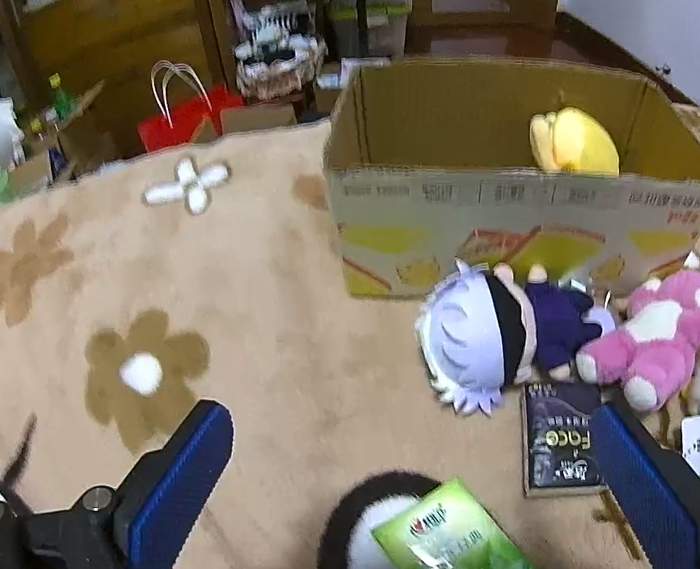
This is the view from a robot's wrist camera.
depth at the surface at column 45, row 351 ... 31.1 cm
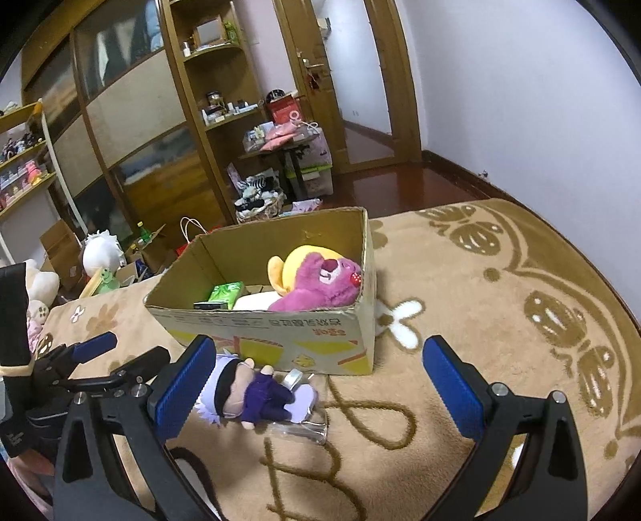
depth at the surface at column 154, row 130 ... 97.6 cm
